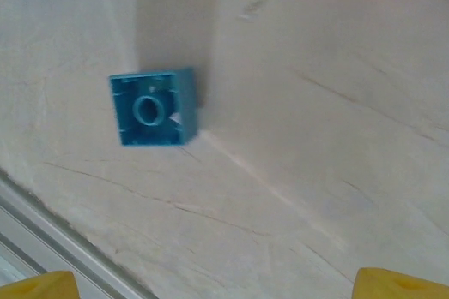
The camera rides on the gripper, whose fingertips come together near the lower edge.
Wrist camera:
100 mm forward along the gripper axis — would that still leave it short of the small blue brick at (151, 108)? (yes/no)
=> no
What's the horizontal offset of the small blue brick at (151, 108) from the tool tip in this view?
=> left by 27 mm
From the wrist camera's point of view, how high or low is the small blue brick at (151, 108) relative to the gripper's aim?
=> up by 27 mm
